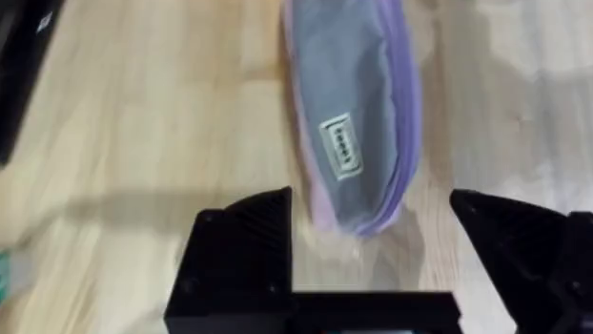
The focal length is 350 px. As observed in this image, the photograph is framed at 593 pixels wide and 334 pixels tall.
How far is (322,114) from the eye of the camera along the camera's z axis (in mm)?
218

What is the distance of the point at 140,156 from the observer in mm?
251

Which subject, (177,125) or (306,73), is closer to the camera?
(306,73)

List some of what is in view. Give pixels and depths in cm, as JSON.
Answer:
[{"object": "bag", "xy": [349, 119], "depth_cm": 21.6}]

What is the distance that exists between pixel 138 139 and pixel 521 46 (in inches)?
14.26

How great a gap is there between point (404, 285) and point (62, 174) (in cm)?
26.4

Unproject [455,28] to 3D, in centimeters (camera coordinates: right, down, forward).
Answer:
(15.1, -13.2, 33.2)

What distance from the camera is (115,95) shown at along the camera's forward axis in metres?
0.255

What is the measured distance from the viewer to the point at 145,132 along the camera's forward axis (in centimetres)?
25.4

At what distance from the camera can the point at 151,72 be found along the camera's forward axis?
0.264m

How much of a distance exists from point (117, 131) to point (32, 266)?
0.104 meters

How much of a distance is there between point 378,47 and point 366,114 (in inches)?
1.54

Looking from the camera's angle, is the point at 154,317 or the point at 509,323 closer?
the point at 154,317

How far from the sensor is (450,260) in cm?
28.4

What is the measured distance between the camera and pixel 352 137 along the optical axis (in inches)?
8.45

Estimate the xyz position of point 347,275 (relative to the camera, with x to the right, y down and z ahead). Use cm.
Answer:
(3.9, 8.3, 26.5)

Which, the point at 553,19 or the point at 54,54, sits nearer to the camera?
the point at 54,54

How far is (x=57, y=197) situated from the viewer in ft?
0.771
